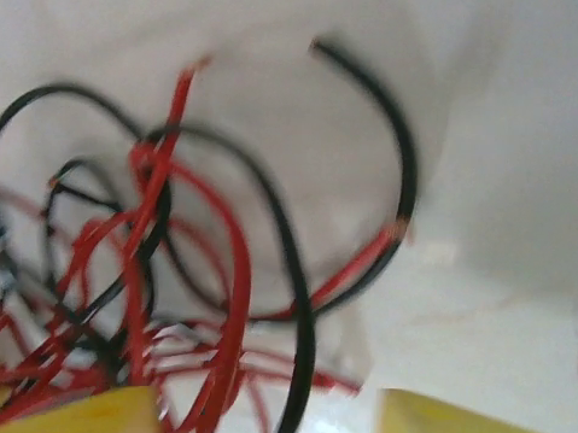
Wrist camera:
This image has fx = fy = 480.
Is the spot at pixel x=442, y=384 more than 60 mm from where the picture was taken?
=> yes
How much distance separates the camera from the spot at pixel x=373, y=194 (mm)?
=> Its depth is about 111 mm.
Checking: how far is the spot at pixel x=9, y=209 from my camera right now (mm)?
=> Close to 207 mm.
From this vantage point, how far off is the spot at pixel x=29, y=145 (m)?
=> About 0.175 m.
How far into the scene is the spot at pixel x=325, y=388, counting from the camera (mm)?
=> The depth is 150 mm.
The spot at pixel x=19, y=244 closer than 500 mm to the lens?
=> yes
